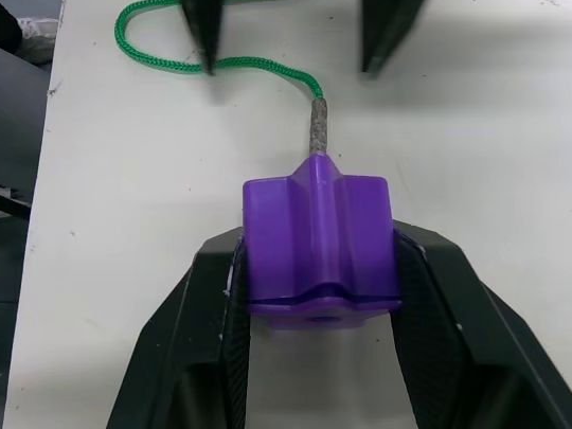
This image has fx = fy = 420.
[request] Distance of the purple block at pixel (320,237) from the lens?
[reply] ~7.7 centimeters
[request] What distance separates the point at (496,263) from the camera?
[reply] ~11.3 centimeters
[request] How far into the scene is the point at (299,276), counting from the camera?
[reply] ~7.9 centimeters
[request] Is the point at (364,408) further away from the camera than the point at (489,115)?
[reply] Nope
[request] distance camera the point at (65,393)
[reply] ~9.4 centimeters
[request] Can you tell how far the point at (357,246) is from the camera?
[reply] ~8.2 centimeters
